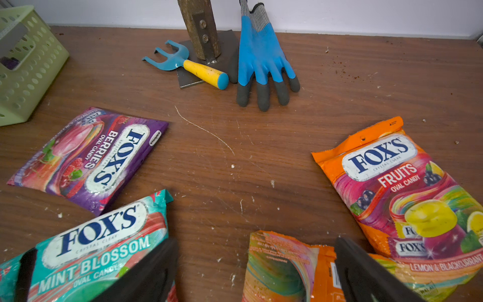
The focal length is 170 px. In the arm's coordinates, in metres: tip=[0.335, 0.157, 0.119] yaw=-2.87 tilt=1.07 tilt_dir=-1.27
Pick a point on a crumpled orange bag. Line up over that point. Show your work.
Crumpled orange bag: pixel (282, 264)
Going straight down, the gripper lands at: (255, 261)
Offset right in the image ~ 0.025 m
Offset up in the image ~ -0.002 m
Image right, in the arm's axes = (cos(yaw), sin(yaw)) = (cos(-2.87), sin(-2.87)) = (-0.963, -0.268)
Image up, in the arm's axes = (-sin(yaw), cos(yaw)) = (0.268, -0.963)
Move = offset right * image right + offset up * image up = 0.025 * (-0.963, -0.268) + (-0.002) * (0.268, -0.963) = (-0.025, -0.005) m
Target = tip + move = (0.335, 0.157) + (-0.025, -0.005) = (0.310, 0.152) m
Length of the move = sqrt((-0.025)**2 + (-0.005)**2) = 0.025 m
Lined up before the move (within 0.02 m)? 0.025 >= 0.02, so no
